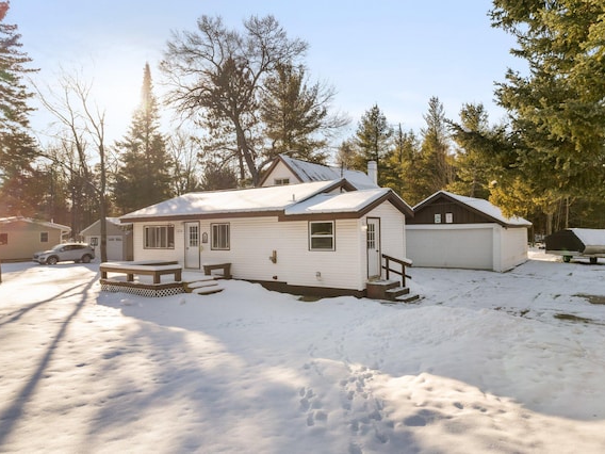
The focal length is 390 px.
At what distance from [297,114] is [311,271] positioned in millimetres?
22898

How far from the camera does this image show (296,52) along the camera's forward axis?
31.7 m

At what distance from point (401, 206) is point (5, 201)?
114 feet

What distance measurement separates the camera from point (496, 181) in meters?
9.33

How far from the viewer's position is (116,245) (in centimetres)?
3313

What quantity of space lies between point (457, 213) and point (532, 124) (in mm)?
14540

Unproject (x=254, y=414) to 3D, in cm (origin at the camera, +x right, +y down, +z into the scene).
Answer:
(-60, 231, 484)

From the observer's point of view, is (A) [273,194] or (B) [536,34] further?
(A) [273,194]

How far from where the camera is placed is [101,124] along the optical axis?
25.4m

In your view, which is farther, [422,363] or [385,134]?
[385,134]

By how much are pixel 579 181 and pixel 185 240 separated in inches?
572

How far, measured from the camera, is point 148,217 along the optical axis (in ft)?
59.3

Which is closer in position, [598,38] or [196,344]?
[598,38]

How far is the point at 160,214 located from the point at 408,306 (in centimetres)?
1155

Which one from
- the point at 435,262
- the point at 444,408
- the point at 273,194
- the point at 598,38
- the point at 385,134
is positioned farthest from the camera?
the point at 385,134

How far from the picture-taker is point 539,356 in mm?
6628

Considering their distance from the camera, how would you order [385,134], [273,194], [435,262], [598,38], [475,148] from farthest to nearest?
[385,134] > [435,262] > [273,194] > [475,148] > [598,38]

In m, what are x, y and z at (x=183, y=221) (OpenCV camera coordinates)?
(-5.21, -0.26, 17.31)

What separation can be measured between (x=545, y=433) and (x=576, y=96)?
6.63 meters

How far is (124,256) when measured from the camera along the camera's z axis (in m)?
32.8

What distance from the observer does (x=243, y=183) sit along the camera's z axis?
118 ft

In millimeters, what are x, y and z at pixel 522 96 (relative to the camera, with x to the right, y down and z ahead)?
(4920, -2920, 8592)

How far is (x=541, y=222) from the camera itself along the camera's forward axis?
153 feet
